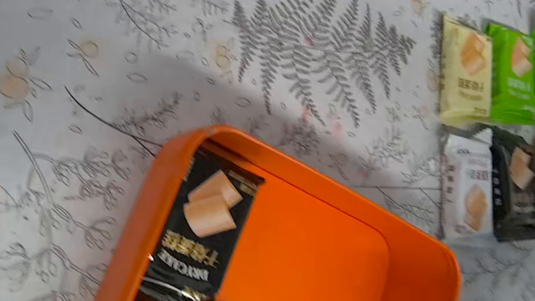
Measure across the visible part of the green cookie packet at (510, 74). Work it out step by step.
Real size: about 7.7 cm
Edge pixels: (510, 28), (511, 123)
Apparent size = sqrt((511 - 510)^2 + (123 - 28)^2) = 95 px
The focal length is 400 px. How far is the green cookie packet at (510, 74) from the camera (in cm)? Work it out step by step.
Distance = focal length * real size / apparent size = 400 * 7.7 / 95 = 32.4 cm
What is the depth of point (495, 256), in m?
0.34
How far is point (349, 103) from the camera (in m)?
0.29
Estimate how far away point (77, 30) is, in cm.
21.6
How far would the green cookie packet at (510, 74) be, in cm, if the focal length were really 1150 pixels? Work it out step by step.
Distance = focal length * real size / apparent size = 1150 * 7.7 / 95 = 93.2 cm
